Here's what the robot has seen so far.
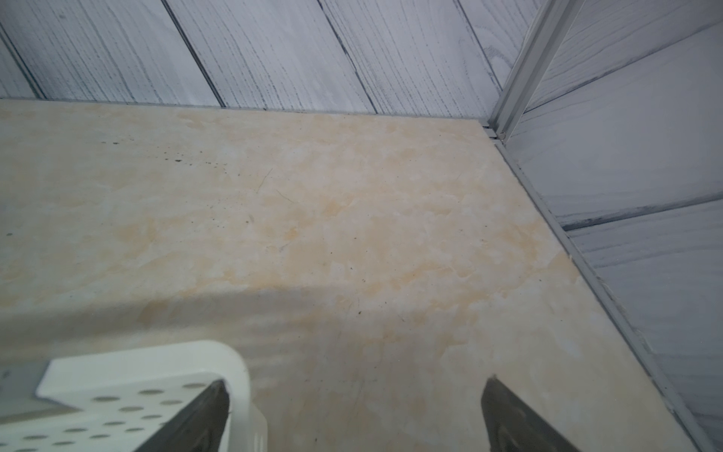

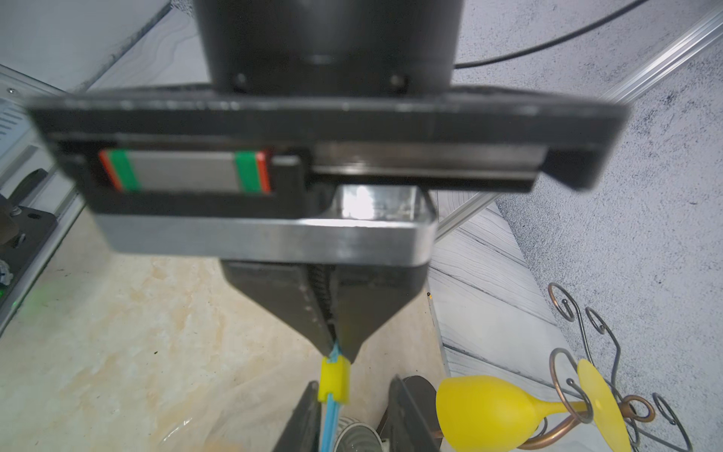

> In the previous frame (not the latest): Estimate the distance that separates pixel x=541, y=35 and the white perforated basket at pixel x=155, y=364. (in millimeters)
478 millimetres
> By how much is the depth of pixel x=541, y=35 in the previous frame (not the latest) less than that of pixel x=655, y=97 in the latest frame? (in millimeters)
98 millimetres
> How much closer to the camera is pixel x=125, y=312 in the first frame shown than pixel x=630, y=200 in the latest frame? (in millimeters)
253 millimetres
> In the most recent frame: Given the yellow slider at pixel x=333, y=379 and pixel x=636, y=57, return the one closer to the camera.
The yellow slider at pixel x=333, y=379
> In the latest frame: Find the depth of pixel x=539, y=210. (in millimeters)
538 millimetres
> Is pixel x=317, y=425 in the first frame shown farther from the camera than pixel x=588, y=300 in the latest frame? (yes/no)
No
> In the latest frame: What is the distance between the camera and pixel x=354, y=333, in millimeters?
76 millimetres
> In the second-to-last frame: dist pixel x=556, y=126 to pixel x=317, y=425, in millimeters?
413 millimetres
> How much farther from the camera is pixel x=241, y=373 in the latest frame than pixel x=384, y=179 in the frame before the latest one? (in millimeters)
82 millimetres
